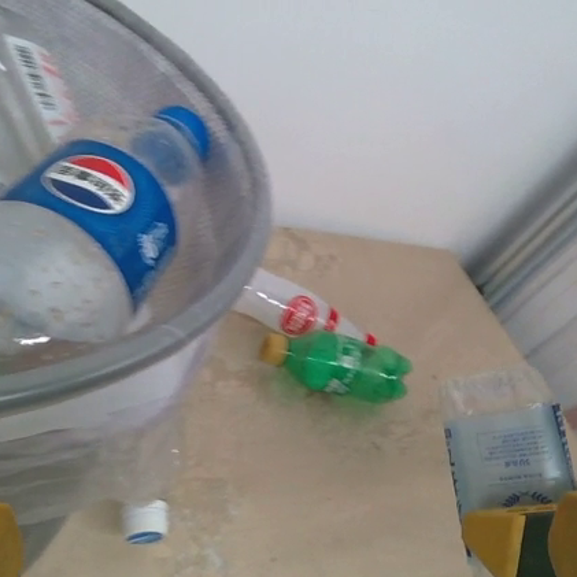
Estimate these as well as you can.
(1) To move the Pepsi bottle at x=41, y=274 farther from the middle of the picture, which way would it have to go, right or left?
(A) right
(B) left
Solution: (B) left
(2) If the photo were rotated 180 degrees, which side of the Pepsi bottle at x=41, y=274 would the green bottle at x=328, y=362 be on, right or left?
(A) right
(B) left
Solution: (B) left
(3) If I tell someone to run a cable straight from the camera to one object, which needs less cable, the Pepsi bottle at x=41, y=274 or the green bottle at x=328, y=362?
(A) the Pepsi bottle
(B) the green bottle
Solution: (A) the Pepsi bottle
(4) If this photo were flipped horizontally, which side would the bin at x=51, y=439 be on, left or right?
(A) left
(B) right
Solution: (B) right
